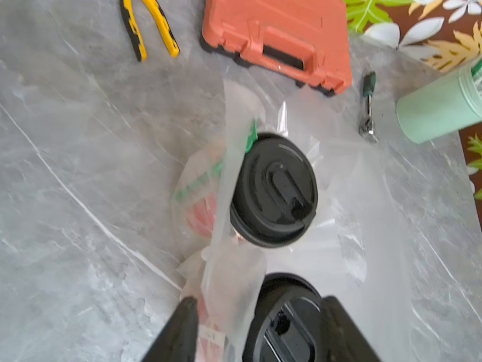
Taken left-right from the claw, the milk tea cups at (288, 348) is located 0.020 meters to the right.
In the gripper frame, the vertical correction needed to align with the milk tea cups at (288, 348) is 0.112 meters down.
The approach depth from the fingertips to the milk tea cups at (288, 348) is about 0.057 meters.
